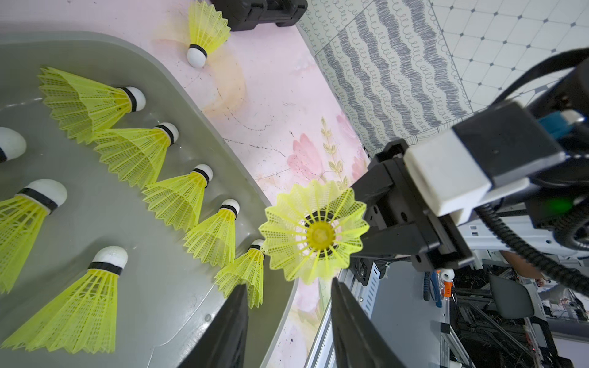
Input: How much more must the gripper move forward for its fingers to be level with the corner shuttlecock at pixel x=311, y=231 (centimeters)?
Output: The corner shuttlecock at pixel x=311, y=231 is 5.2 centimetres ahead.
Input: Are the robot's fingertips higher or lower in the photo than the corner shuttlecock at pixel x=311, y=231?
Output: In the photo, the robot's fingertips appear lower than the corner shuttlecock at pixel x=311, y=231.
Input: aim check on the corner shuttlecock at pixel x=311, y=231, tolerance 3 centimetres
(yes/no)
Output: yes
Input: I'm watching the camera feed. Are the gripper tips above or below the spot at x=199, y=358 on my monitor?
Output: The gripper tips appear above the spot at x=199, y=358 in the photo.
